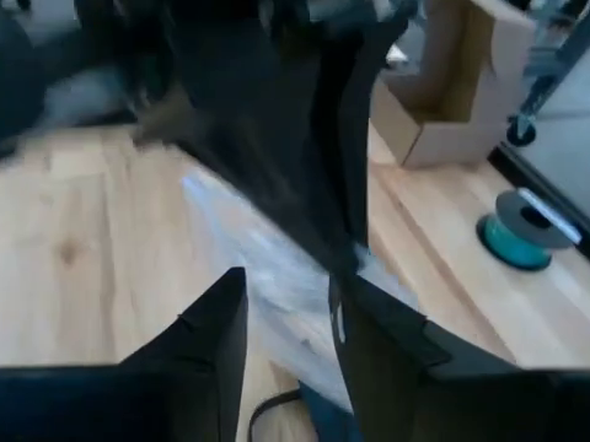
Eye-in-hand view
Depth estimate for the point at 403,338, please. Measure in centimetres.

~7.0 centimetres

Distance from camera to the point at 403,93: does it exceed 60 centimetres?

no

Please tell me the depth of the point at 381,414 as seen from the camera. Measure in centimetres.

~7.8 centimetres

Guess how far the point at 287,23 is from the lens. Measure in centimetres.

~10.9 centimetres

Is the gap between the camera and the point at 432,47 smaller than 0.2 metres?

no

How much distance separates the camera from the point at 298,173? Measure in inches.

~4.5 inches

